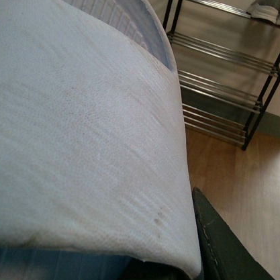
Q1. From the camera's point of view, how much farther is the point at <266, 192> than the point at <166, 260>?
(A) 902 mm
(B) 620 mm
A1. A

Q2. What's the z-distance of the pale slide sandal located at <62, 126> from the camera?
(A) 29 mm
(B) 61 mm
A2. B

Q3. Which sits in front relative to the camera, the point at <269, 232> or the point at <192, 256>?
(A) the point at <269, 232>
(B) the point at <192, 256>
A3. B

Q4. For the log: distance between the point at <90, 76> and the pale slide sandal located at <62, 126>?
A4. 16 mm

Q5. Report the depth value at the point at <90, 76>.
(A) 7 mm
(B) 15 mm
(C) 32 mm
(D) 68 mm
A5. D

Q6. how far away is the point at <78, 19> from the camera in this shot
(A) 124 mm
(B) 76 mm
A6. B

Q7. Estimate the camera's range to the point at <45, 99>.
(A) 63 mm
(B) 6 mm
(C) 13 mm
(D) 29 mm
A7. A

